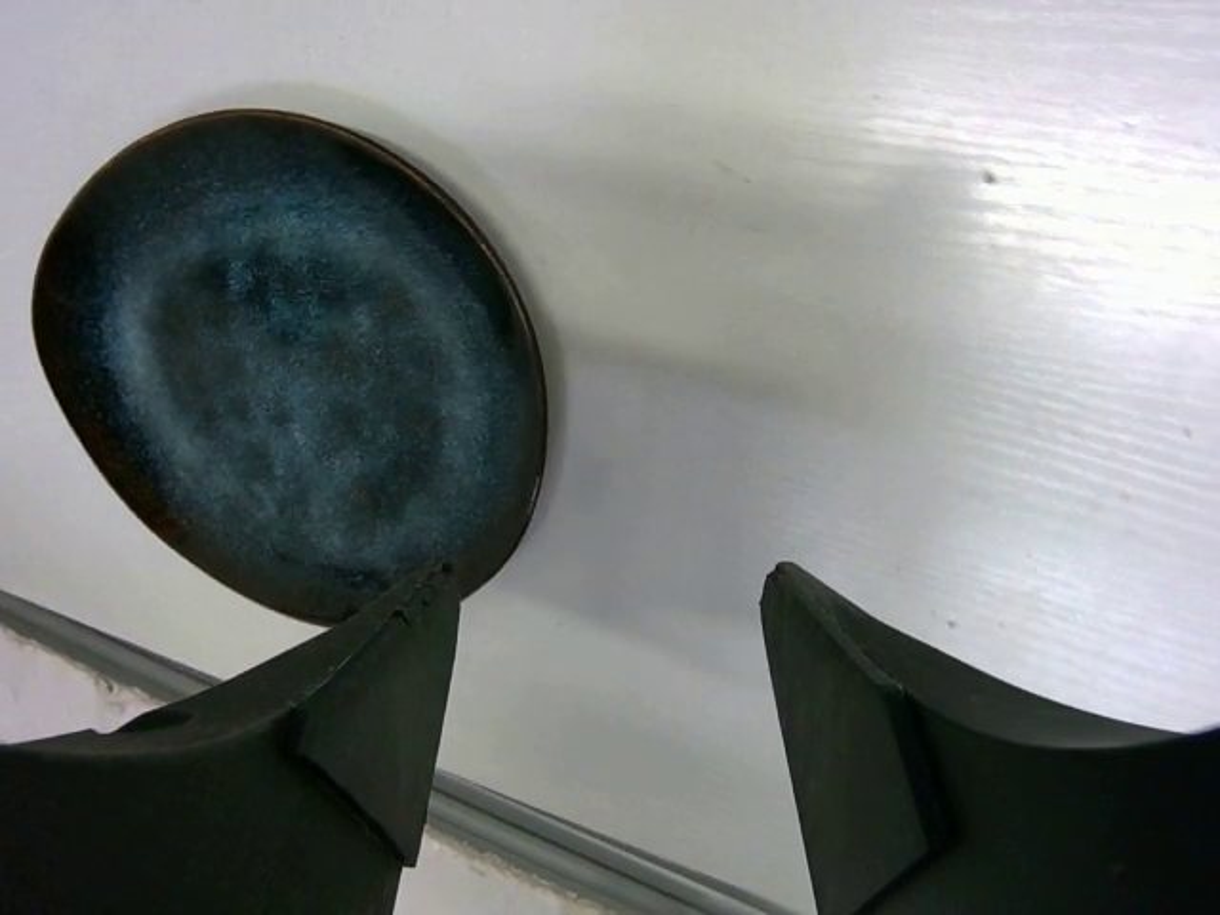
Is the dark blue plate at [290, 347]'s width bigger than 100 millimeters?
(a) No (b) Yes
(b)
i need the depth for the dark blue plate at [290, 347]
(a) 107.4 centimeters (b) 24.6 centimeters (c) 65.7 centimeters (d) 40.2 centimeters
(b)
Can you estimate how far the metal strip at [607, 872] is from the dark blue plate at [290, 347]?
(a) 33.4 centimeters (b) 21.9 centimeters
(b)
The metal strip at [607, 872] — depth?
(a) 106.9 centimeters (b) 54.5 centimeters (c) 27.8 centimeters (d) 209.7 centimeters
(c)
